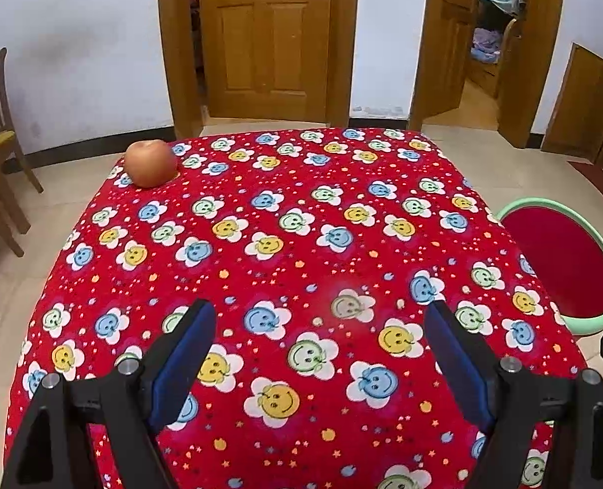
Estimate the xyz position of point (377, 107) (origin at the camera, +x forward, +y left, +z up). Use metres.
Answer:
(1.531, -0.411, 0.748)

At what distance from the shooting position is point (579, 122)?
1466 mm

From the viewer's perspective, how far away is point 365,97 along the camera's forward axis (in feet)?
4.870

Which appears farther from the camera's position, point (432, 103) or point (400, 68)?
point (432, 103)

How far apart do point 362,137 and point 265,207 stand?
0.775ft

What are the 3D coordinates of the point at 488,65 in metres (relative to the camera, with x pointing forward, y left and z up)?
(2.484, -2.034, 1.943)

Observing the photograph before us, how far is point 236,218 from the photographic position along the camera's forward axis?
0.340m

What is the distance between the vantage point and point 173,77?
4.409 feet

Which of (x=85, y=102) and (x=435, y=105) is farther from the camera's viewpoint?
(x=435, y=105)

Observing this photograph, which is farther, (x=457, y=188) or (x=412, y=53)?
(x=412, y=53)

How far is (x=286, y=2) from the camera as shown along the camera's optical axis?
1285mm

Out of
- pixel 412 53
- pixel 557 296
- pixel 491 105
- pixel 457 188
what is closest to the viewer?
pixel 457 188

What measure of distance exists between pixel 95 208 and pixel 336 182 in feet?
1.098

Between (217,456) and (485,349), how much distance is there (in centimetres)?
18.3

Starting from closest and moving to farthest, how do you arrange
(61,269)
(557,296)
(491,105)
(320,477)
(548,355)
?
(320,477) → (548,355) → (61,269) → (557,296) → (491,105)

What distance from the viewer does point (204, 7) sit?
1.348 meters

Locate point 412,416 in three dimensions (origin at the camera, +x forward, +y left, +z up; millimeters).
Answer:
(186, -77, -126)

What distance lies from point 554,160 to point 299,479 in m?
2.451

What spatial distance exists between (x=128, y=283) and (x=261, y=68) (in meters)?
1.707

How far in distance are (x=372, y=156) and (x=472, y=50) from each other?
12.300 ft

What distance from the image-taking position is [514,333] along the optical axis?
22.2cm

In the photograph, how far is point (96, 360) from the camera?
0.689 feet

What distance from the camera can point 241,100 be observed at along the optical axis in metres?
1.752
